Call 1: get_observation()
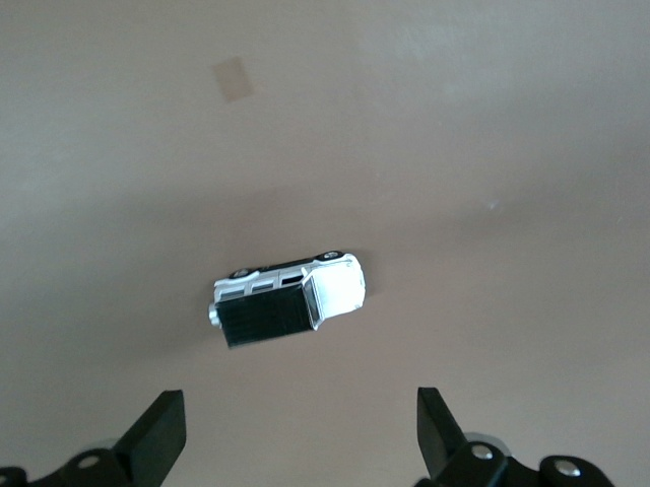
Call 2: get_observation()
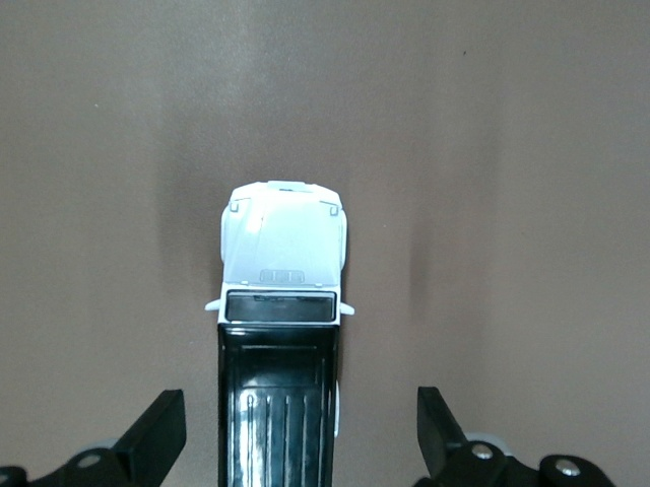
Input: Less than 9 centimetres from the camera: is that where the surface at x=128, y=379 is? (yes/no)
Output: no
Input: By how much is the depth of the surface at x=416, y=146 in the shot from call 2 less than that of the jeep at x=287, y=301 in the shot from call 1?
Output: 13.0 centimetres
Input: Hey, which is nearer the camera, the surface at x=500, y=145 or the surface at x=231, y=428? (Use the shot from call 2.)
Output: the surface at x=231, y=428
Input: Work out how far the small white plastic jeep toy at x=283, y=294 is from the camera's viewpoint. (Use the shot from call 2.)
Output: 14.9 centimetres
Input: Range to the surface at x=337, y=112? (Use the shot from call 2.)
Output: 17.9 centimetres
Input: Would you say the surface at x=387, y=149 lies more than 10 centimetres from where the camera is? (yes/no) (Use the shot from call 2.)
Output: yes
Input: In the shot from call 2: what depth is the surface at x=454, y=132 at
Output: 18.4 centimetres
